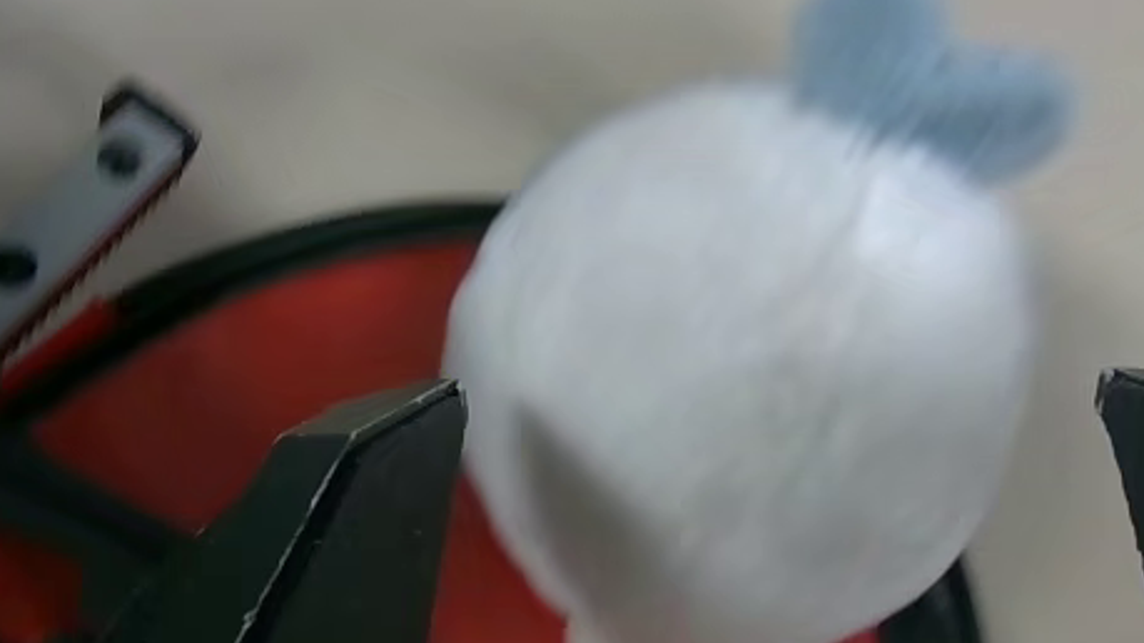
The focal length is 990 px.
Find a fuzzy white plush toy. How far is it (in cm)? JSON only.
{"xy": [743, 322], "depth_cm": 10.0}
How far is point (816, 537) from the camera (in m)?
0.112
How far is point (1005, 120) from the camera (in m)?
0.118
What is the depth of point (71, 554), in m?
0.134
